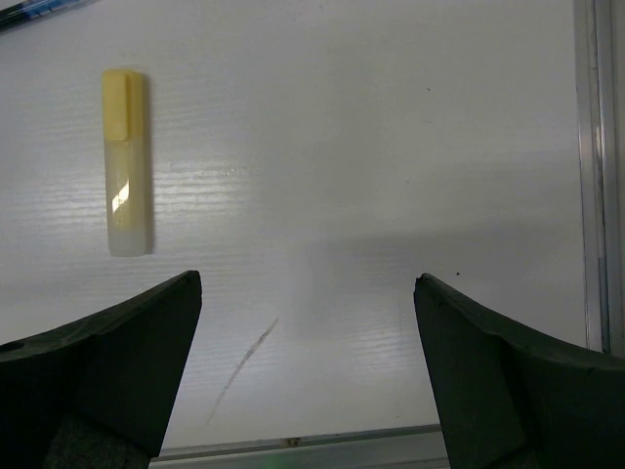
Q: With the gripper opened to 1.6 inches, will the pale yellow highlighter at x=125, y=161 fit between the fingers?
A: Yes
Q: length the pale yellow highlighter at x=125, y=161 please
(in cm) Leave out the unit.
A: 11.6
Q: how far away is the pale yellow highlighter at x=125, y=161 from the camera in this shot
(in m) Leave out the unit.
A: 0.240
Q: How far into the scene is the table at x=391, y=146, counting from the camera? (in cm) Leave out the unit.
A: 25.0
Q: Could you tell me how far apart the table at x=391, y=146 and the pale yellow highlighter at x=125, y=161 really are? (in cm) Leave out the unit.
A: 16.9
